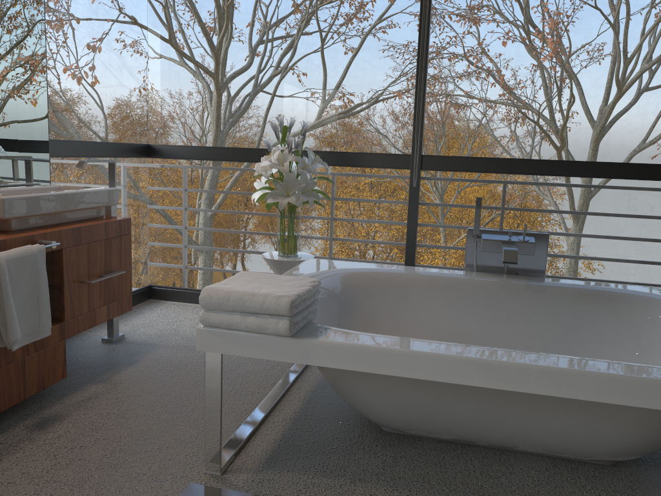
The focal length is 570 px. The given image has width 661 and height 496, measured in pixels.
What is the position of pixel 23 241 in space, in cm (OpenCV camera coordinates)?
(-118, 0, 220)

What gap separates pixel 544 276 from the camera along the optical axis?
9.44 feet

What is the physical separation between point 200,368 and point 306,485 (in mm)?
1122

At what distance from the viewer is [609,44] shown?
4.78m

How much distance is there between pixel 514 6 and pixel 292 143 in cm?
316

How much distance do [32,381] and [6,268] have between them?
21.9 inches

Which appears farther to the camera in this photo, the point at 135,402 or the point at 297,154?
the point at 297,154

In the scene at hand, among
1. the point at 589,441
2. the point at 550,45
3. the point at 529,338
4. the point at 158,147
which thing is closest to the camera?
the point at 589,441

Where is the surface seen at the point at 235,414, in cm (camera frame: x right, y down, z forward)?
(-39, 70, 234)

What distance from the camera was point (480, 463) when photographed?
203cm

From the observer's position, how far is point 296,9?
17589mm

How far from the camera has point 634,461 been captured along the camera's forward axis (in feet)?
6.86

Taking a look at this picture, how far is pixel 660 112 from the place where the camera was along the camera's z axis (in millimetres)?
14821

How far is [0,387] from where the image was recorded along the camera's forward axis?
2.14m

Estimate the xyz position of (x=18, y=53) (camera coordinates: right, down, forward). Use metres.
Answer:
(-1.47, -0.89, 2.70)

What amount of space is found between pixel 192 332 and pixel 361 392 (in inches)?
62.6

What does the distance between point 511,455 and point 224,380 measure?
1301mm

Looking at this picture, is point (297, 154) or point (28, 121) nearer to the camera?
point (28, 121)

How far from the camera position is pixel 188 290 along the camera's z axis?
3971 millimetres

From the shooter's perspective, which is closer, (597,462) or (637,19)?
(597,462)

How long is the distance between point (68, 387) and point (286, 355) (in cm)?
130

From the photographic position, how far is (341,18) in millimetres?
5584

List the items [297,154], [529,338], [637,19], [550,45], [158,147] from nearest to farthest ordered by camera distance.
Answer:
[529,338] → [297,154] → [158,147] → [637,19] → [550,45]
